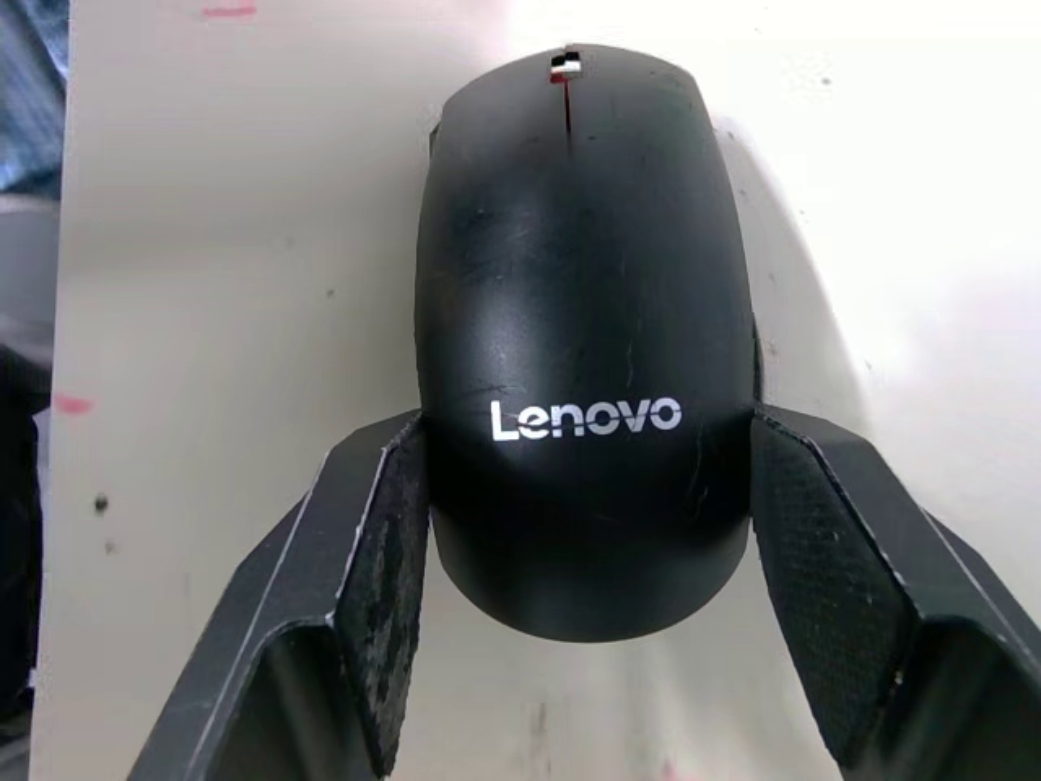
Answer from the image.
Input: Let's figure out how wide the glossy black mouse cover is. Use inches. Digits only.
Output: 2.0
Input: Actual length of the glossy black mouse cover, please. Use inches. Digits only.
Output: 3.7
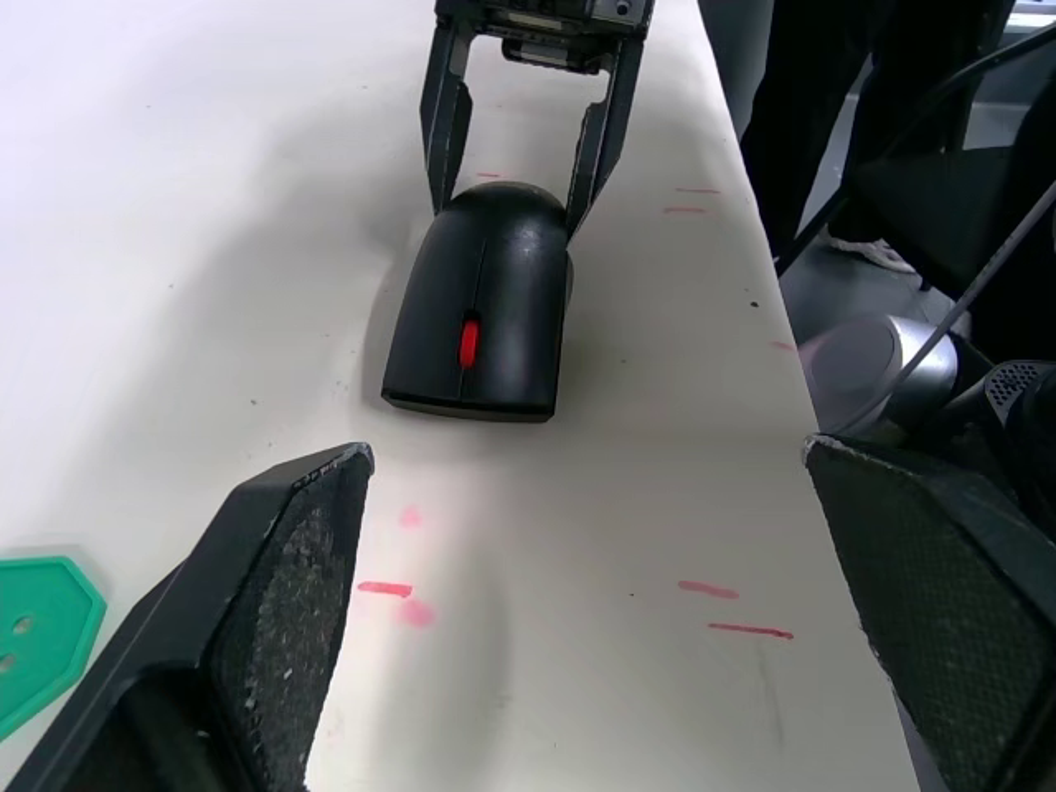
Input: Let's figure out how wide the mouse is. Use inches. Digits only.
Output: 2.3
